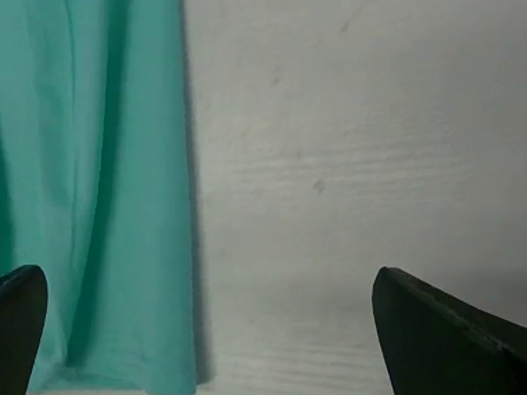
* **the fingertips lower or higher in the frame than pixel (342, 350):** higher
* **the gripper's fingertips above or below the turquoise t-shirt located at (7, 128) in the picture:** below
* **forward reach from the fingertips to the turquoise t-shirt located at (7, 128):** 145 millimeters
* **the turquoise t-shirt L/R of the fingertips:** left
